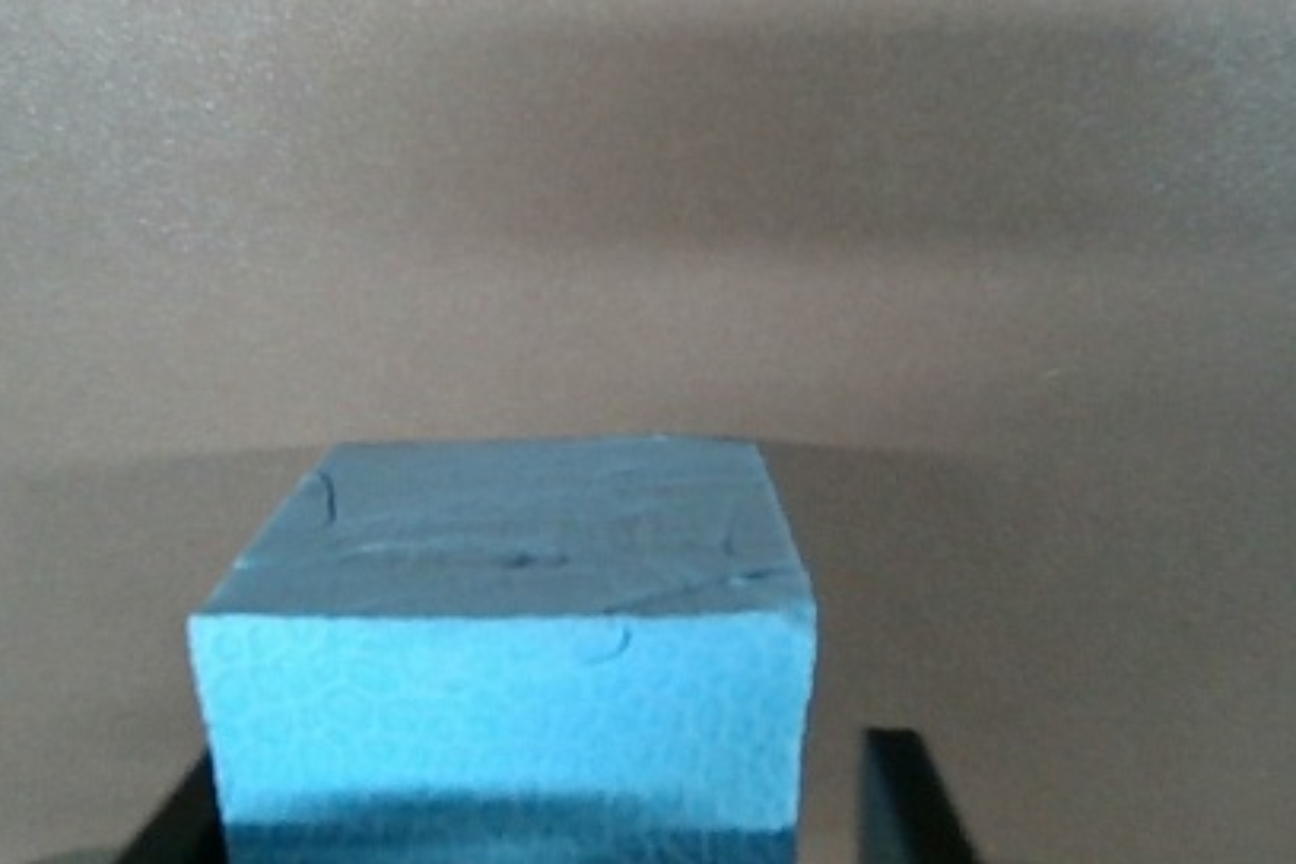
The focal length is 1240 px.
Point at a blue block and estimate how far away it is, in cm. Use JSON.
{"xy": [503, 675], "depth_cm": 10.9}
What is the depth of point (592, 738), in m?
0.11
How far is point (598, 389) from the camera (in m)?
0.17
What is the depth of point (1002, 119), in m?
0.16
